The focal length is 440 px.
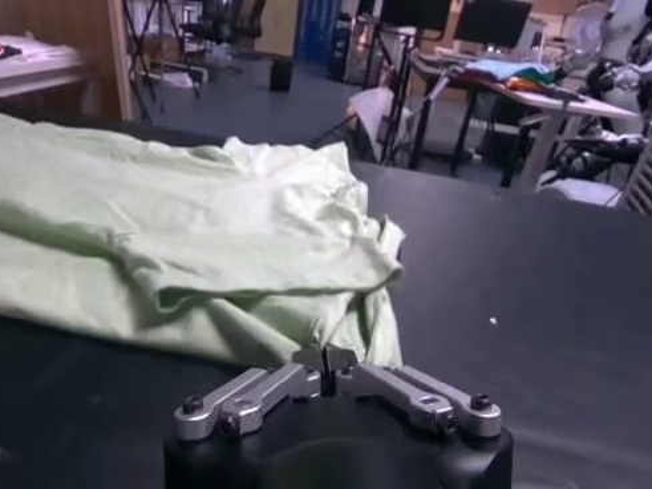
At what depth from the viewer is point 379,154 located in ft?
10.34

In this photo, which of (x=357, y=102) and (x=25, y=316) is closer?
(x=25, y=316)

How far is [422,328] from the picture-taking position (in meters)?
0.31

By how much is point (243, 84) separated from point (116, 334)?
5232mm

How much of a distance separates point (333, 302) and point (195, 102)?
4.16 metres

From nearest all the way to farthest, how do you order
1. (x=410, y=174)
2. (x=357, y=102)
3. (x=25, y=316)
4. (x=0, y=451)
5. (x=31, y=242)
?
(x=0, y=451) → (x=25, y=316) → (x=31, y=242) → (x=410, y=174) → (x=357, y=102)

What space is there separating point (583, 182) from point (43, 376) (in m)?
2.82

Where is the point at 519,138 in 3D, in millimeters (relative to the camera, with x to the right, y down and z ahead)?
(920, -502, 2140)

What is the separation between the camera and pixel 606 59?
7.534 ft

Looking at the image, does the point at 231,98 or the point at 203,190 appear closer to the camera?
the point at 203,190

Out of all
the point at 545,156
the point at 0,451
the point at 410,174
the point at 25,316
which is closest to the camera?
the point at 0,451

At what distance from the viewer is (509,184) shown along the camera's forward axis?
224.6 centimetres

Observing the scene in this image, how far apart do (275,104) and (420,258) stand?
431.9cm

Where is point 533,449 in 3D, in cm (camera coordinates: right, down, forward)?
(10.8, 10.7, 23.2)

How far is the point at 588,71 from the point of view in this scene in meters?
2.43

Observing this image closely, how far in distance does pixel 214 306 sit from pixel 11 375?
0.11 metres

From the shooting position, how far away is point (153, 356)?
0.815ft

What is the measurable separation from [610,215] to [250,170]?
435 mm

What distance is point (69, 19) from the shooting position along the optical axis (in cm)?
132.8

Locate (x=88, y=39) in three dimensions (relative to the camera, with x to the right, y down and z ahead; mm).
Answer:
(-764, -658, 1361)

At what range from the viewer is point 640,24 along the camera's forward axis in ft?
7.14

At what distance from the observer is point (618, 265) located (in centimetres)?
43.3

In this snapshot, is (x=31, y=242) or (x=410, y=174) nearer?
(x=31, y=242)
